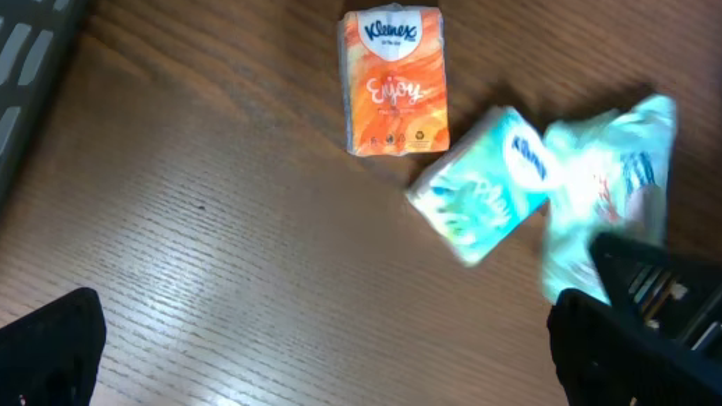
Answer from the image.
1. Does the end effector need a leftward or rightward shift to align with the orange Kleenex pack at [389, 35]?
From what I can see, right.
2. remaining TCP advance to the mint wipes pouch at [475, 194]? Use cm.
13.5 centimeters or so.
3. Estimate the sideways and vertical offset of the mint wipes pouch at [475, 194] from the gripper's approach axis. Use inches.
It's 3.2 inches to the right and 2.0 inches down in the gripper's frame.
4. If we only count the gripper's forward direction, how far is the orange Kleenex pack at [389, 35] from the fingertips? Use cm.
Around 16.2 centimeters forward.
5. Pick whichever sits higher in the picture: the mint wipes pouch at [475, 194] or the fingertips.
The mint wipes pouch at [475, 194] is higher in the picture.
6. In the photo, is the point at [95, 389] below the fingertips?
Yes.
